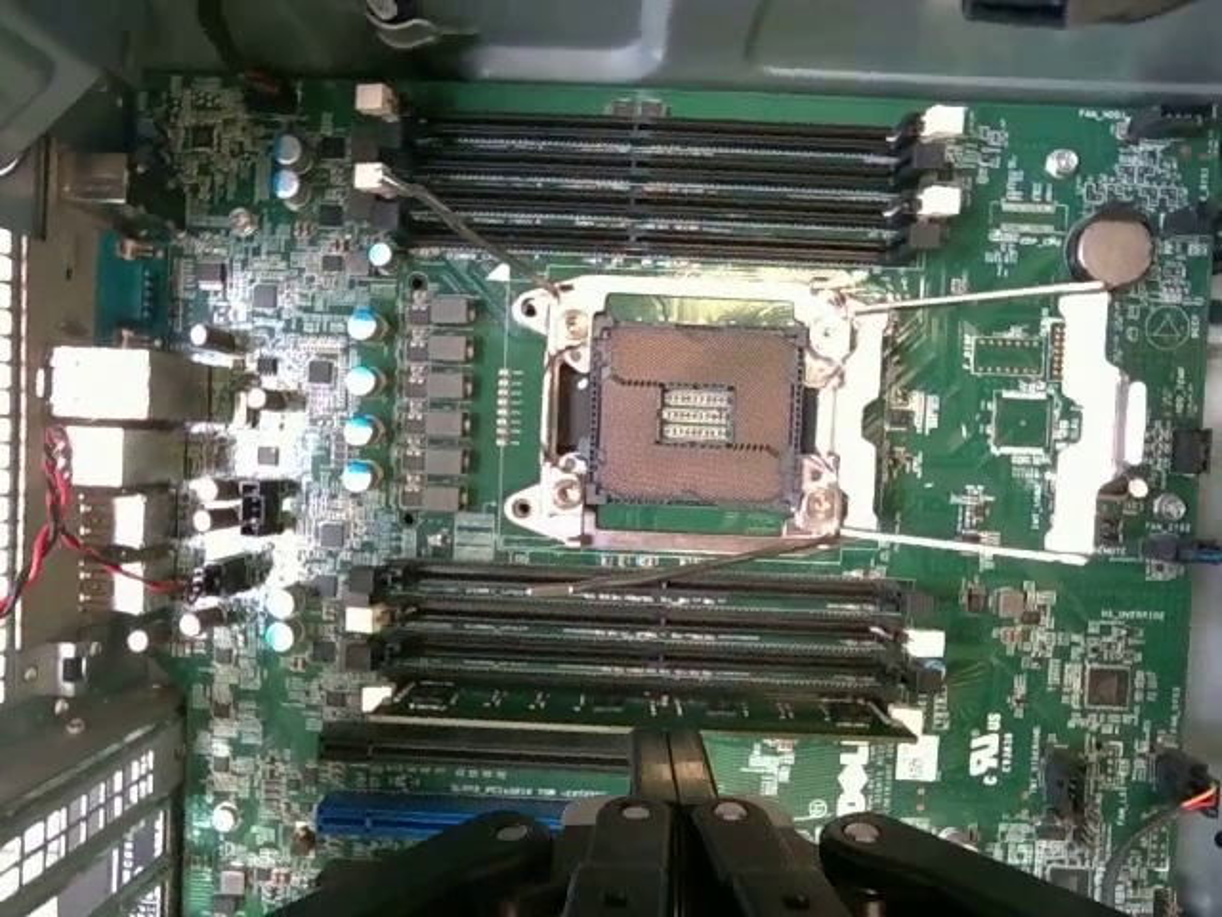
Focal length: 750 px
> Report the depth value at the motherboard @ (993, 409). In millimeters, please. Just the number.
212
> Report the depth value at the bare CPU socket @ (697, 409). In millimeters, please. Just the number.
212
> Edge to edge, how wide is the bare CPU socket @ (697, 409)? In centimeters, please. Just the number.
5.8
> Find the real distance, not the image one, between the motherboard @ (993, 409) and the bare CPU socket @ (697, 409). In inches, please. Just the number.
3.3
